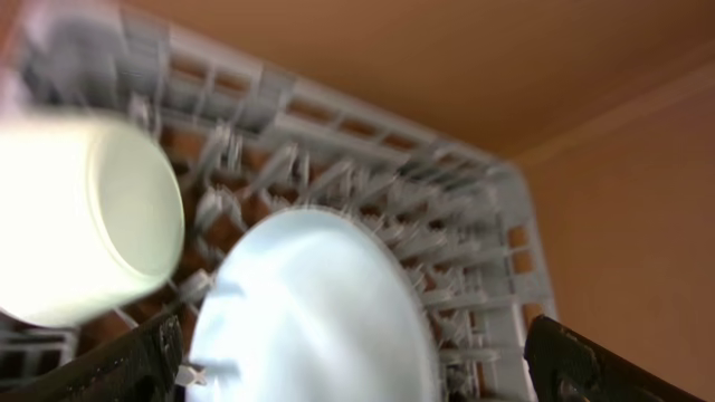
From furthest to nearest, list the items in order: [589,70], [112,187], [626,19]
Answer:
[589,70], [626,19], [112,187]

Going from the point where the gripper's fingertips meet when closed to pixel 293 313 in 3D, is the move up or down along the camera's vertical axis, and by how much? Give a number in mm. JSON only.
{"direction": "down", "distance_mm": 39}

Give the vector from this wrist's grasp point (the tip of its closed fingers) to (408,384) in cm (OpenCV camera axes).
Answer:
(2.4, 4.7, 6.4)

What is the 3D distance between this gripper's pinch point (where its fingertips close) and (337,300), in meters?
0.12

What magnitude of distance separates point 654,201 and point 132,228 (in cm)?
51.5

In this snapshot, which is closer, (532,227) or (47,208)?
(47,208)

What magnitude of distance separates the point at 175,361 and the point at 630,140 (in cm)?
53.4

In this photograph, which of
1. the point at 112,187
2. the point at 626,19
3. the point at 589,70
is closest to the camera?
the point at 112,187

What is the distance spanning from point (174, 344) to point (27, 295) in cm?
12.4

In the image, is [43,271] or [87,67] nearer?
[43,271]

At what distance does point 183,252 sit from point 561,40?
0.40m

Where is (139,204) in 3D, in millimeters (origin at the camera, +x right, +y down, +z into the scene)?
(-118, 3, 199)

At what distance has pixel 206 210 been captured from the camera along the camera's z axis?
248mm

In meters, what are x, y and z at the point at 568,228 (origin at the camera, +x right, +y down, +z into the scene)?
(0.289, 0.038, 0.486)

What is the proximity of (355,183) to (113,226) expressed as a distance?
0.823 feet

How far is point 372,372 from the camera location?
0.18 meters

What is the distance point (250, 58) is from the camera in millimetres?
341

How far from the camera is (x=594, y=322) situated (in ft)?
1.45

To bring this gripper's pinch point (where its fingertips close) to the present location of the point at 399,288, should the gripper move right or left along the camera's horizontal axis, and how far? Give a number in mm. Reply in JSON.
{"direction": "right", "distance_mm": 21}

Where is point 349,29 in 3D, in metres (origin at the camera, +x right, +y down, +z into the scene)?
(-0.004, -0.152, 0.322)

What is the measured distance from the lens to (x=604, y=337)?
0.43 metres

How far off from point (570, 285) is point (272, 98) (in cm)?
43.6

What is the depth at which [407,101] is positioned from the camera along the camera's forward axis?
0.42 metres

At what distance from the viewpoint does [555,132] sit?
0.50 metres

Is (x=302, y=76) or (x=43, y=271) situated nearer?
(x=43, y=271)

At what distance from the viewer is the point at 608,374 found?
0.07 m

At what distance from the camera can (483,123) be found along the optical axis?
0.48m
